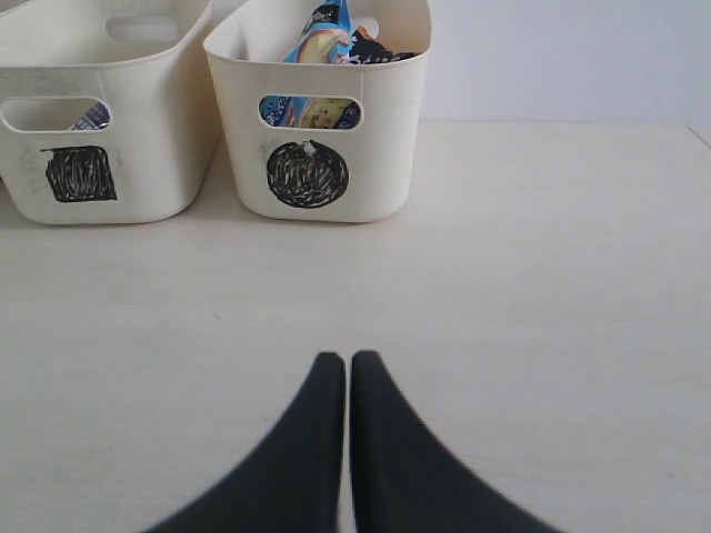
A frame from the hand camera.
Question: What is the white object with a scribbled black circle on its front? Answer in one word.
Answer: Bin

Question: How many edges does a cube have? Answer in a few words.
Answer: Twelve edges

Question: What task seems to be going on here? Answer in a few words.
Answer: Sorting items into containers

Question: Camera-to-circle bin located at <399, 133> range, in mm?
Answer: 434 mm

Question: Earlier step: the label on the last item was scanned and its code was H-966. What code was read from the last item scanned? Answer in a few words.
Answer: H-966

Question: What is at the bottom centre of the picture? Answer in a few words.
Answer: Two dark gripper fingers

